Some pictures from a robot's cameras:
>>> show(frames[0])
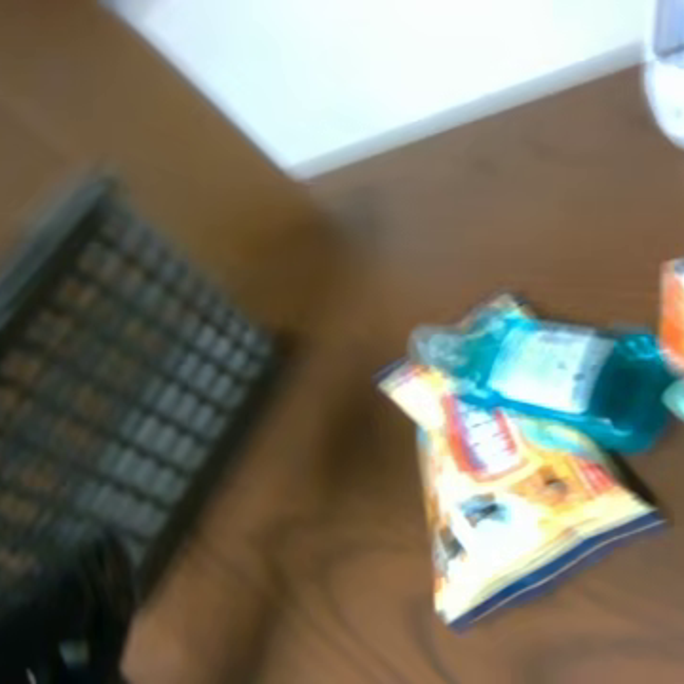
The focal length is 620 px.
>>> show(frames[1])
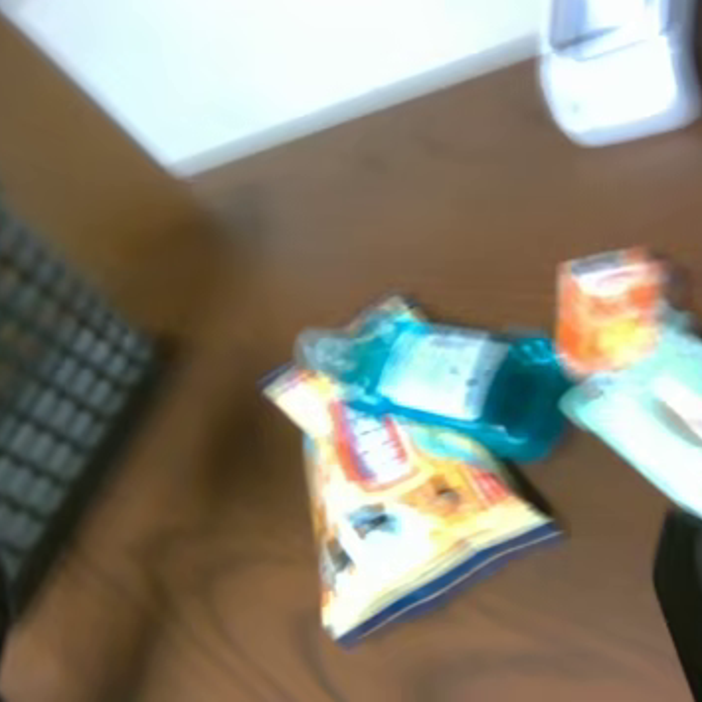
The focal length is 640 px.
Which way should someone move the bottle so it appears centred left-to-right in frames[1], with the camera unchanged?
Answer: left
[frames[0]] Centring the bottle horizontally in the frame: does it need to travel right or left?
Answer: left
